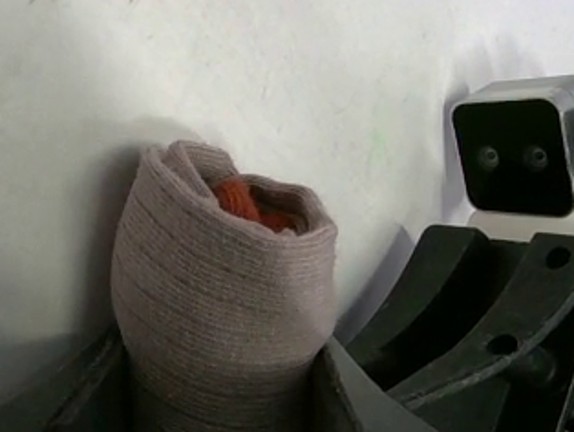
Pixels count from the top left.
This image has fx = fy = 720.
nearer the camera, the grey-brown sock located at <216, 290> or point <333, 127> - The grey-brown sock located at <216, 290>
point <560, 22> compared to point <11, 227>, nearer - Point <11, 227>
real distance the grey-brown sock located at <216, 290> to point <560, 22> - 28.0 cm
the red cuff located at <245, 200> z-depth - 12.9 cm
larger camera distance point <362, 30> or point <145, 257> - Point <362, 30>
